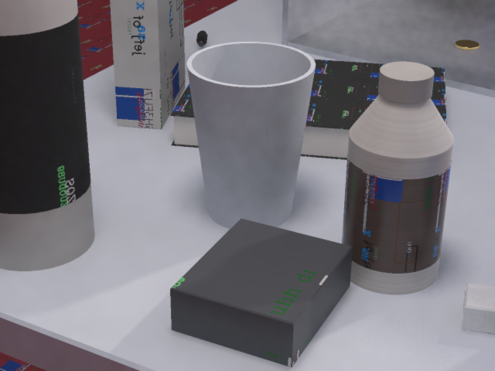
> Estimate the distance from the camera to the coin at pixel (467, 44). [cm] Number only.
94
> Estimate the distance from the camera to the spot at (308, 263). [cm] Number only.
55
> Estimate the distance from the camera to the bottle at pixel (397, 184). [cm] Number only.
54
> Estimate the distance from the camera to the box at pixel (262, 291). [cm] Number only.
52
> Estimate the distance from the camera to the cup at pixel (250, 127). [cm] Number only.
59
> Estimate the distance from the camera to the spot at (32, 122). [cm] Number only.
55
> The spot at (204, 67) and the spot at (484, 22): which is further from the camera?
spot at (484, 22)
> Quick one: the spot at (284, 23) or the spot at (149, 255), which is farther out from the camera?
spot at (284, 23)
